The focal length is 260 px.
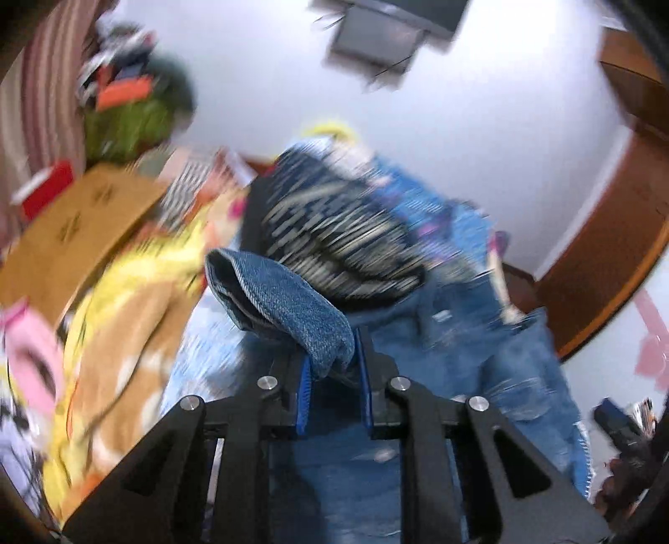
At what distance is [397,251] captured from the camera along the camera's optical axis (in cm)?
29.8

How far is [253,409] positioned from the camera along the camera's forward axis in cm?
6.2

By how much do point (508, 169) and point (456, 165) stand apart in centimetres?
40.3

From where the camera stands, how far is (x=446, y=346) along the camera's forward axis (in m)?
0.332

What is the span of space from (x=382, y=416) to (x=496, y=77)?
169.3 centimetres

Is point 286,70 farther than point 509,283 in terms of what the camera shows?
No

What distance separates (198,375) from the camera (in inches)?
9.91

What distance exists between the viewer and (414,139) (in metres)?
1.279

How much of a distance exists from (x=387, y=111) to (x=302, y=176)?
3.874 feet

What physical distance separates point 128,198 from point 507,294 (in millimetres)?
2266

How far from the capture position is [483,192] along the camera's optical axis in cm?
145.8

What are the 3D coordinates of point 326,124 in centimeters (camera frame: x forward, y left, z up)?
(125.0, 4.1, 80.0)

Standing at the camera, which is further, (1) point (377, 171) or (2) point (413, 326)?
(1) point (377, 171)

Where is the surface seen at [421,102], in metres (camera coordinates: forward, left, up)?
(1.122, -0.473, 0.910)

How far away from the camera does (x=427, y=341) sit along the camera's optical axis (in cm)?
32.1

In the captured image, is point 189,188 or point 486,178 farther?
point 486,178

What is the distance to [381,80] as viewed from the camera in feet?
3.470

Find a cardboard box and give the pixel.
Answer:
(80, 234)
